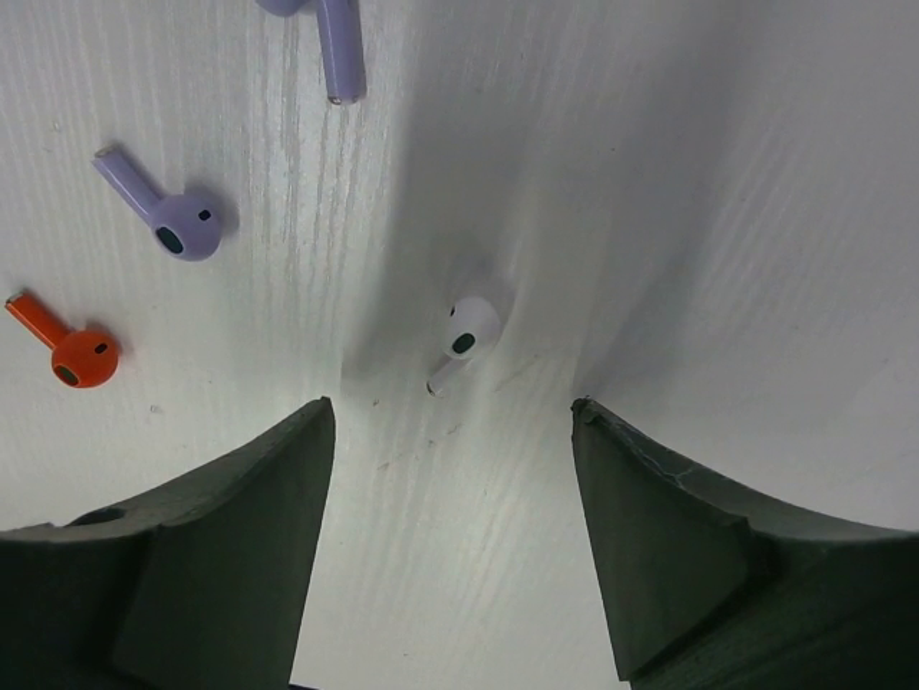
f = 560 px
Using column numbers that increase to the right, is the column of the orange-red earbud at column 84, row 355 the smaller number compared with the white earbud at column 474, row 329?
yes
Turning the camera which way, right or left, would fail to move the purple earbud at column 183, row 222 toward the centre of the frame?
right
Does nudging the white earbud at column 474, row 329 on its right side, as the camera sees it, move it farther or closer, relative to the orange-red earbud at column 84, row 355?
closer
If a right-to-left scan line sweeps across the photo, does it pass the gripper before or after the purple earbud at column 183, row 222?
before
